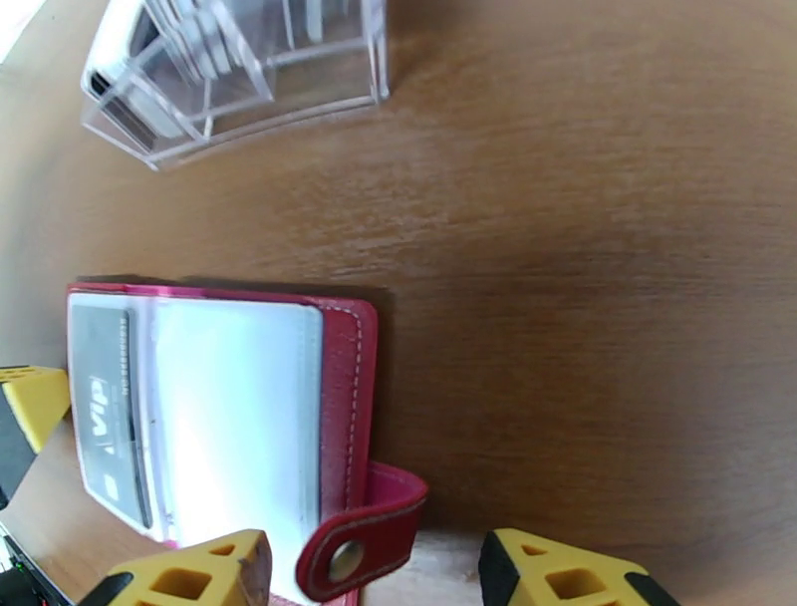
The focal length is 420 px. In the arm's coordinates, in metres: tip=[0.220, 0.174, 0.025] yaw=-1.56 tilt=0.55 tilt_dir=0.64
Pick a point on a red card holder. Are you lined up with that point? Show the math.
Red card holder: at (375, 516)
Spot straight below the gripper: (401, 536)
Gap right in the image ≈ -0.004 m
Gap up in the image ≈ 0.009 m
Image right, in the arm's axes = (cos(yaw), sin(yaw)) = (cos(-1.56), sin(-1.56)) = (0.011, -1.000)
Image up, in the arm's axes = (-sin(yaw), cos(yaw)) = (1.000, 0.011)
Move = gap right × image right + gap up × image up = -0.004 × (0.011, -1.000) + 0.009 × (1.000, 0.011) = (0.009, 0.004) m
Target = tip + move = (0.220, 0.174) + (0.009, 0.004) = (0.229, 0.178) m
Length of the move = √(0.009² + 0.004²) = 0.010 m
Lined up (within 0.02 m)? 0.010 < 0.02, so yes
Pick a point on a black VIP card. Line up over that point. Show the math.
Black VIP card: at (104, 375)
Spot straight below the gripper: (401, 536)
Gap right in the image ≈ -0.125 m
Gap up in the image ≈ 0.029 m
Image right, in the arm's axes = (cos(yaw), sin(yaw)) = (cos(-1.56), sin(-1.56)) = (0.011, -1.000)
Image up, in the arm's axes = (-sin(yaw), cos(yaw)) = (1.000, 0.011)
Move = gap right × image right + gap up × image up = -0.125 × (0.011, -1.000) + 0.029 × (1.000, 0.011) = (0.028, 0.125) m
Target = tip + move = (0.220, 0.174) + (0.028, 0.125) = (0.248, 0.299) m
Length of the move = √(0.028² + 0.125²) = 0.128 m
Lined up before moving (within 0.02 m)? 0.128 ≥ 0.02, so no
